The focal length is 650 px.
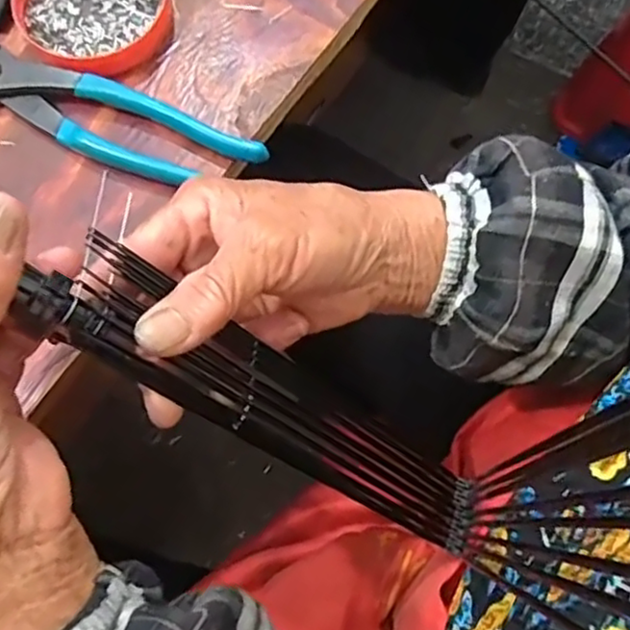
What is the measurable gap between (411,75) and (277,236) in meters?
1.09

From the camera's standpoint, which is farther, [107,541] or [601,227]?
[107,541]

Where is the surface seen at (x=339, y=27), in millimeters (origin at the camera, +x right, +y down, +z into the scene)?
(13, -157, 351)

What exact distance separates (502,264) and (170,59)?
208 millimetres

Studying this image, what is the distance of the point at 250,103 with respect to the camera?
0.34m

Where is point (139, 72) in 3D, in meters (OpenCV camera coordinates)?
(-0.093, -0.128, 0.341)

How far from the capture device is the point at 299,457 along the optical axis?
0.28m

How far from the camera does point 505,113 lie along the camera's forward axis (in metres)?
1.25

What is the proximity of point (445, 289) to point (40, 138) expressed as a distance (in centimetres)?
21.9

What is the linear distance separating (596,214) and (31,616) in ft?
0.81

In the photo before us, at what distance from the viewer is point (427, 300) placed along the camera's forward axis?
29.4 cm

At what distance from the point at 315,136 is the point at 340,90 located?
746 mm

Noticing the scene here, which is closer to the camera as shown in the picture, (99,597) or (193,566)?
(99,597)

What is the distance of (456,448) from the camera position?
1.437 feet

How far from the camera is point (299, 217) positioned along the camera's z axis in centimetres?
25.0

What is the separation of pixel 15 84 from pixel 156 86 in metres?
0.07

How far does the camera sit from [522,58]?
1263mm

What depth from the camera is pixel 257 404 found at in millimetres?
267

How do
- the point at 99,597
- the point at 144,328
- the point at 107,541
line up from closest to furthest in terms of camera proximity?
the point at 99,597
the point at 144,328
the point at 107,541

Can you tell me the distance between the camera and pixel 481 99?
1.24 m

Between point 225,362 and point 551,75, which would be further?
point 551,75

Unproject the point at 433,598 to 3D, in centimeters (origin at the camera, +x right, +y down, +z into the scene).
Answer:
(5.8, 13.9, 32.7)

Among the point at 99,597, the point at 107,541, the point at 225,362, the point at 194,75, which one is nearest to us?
the point at 99,597
